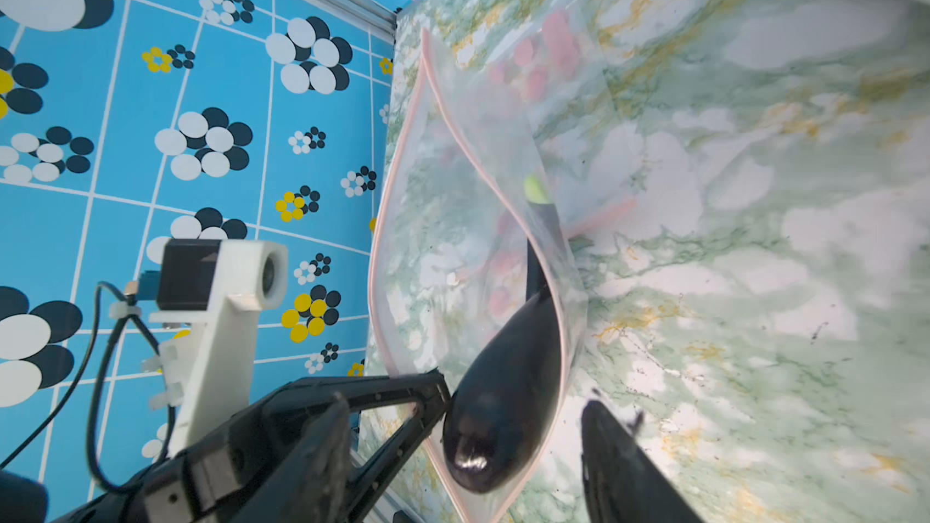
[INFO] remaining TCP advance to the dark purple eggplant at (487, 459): 3cm
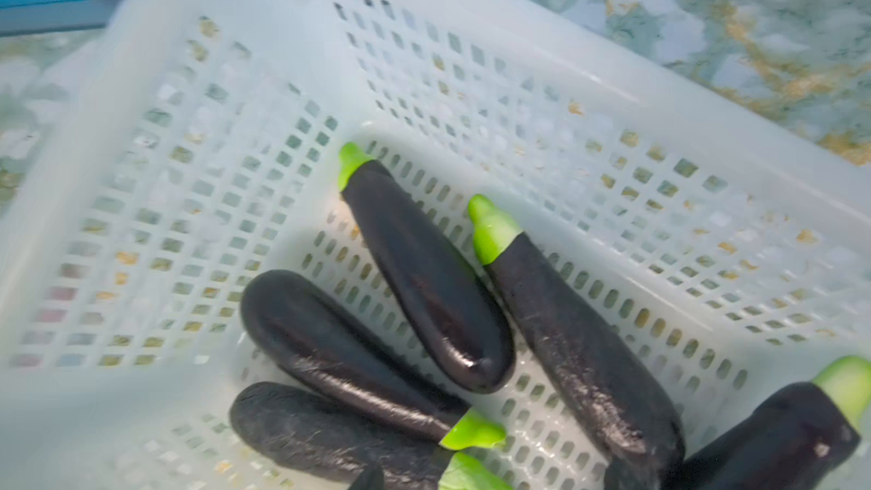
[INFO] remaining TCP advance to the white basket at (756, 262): 7cm
